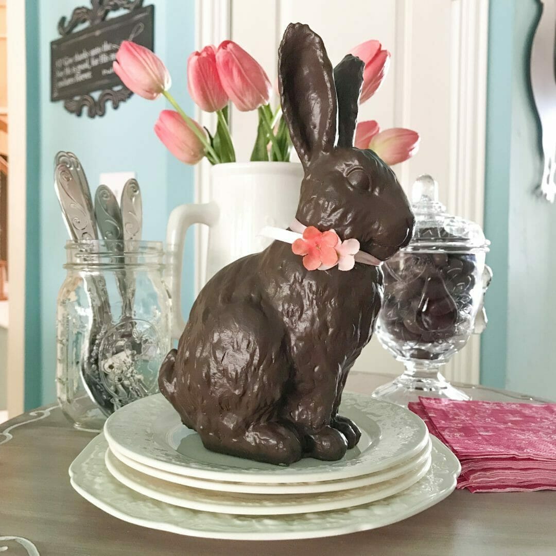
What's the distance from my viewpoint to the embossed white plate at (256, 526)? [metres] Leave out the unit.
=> 0.522
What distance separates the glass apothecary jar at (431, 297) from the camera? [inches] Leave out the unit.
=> 33.7
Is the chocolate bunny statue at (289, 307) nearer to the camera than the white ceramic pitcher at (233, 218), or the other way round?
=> chocolate bunny statue
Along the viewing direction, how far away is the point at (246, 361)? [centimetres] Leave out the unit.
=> 59.1
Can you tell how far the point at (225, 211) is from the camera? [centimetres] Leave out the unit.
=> 83.5
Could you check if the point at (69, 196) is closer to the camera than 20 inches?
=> no
